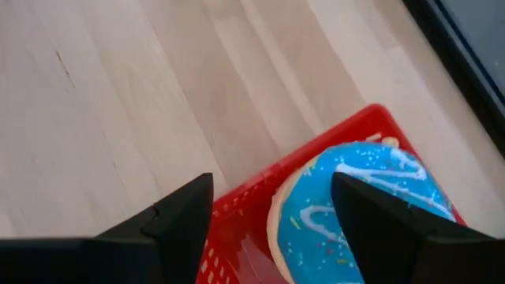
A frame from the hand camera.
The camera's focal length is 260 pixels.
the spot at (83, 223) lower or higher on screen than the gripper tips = lower
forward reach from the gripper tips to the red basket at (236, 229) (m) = 0.05
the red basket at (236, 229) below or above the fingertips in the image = below
